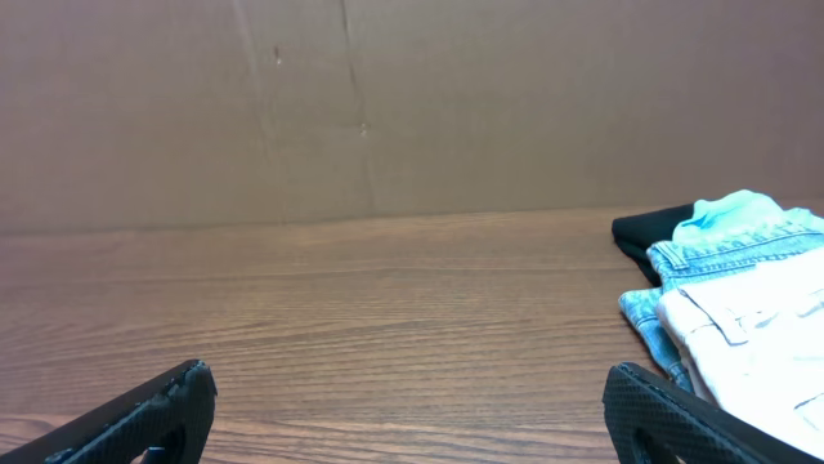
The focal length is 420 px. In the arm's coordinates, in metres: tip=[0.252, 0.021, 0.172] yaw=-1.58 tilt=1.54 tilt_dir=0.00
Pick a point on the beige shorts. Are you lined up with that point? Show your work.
Beige shorts: pixel (760, 328)
Going straight down, the gripper lands: below the image
Error right in the image ≈ 0.239 m
Error up in the image ≈ 0.169 m
Image right, in the arm's axes = (cos(yaw), sin(yaw)) = (cos(-1.58), sin(-1.58)) = (-0.009, -1.000)
Image up, in the arm's axes = (-sin(yaw), cos(yaw)) = (1.000, -0.009)
Move = error right × image right + error up × image up = 0.239 × (-0.009, -1.000) + 0.169 × (1.000, -0.009) = (0.167, -0.241) m
New position = tip + move = (0.252, 0.021) + (0.167, -0.241) = (0.419, -0.220) m
Distance to move = √(0.167² + (-0.241)²) = 0.293 m
Lined up (within 0.02 m)? 0.293 ≥ 0.02, so no
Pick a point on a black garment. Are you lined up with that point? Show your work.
Black garment: pixel (644, 231)
Going straight down, the gripper lands: below the image
Error right in the image ≈ 0.244 m
Error up in the image ≈ 0.344 m
Image right, in the arm's axes = (cos(yaw), sin(yaw)) = (cos(-1.58), sin(-1.58)) = (-0.009, -1.000)
Image up, in the arm's axes = (-sin(yaw), cos(yaw)) = (1.000, -0.009)
Move = error right × image right + error up × image up = 0.244 × (-0.009, -1.000) + 0.344 × (1.000, -0.009) = (0.342, -0.247) m
New position = tip + move = (0.252, 0.021) + (0.342, -0.247) = (0.594, -0.226) m
Distance to move = √(0.342² + (-0.247)²) = 0.422 m
Lined up (within 0.02 m)? 0.422 ≥ 0.02, so no
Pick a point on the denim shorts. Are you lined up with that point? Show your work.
Denim shorts: pixel (721, 258)
Going straight down, the gripper lands: below the image
Error right in the image ≈ 0.260 m
Error up in the image ≈ 0.246 m
Image right, in the arm's axes = (cos(yaw), sin(yaw)) = (cos(-1.58), sin(-1.58)) = (-0.009, -1.000)
Image up, in the arm's axes = (-sin(yaw), cos(yaw)) = (1.000, -0.009)
Move = error right × image right + error up × image up = 0.260 × (-0.009, -1.000) + 0.246 × (1.000, -0.009) = (0.244, -0.262) m
New position = tip + move = (0.252, 0.021) + (0.244, -0.262) = (0.496, -0.241) m
Distance to move = √(0.244² + (-0.262)²) = 0.358 m
Lined up (within 0.02 m)? 0.358 ≥ 0.02, so no
